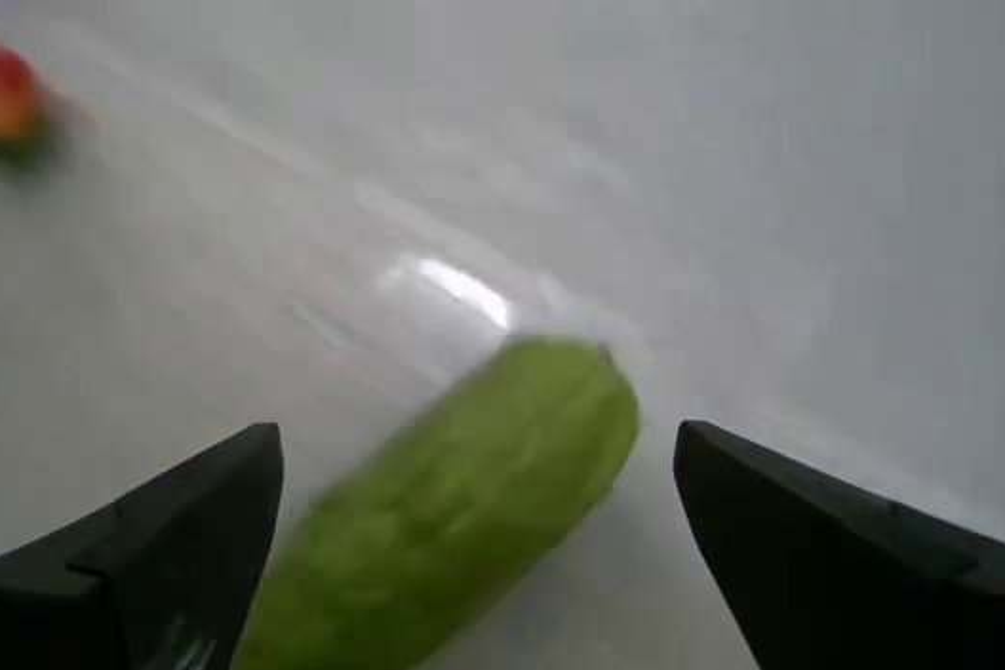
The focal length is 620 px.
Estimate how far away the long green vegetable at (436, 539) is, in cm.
14.6
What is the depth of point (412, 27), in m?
0.201
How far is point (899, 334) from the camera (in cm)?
17.1
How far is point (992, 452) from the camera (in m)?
0.164
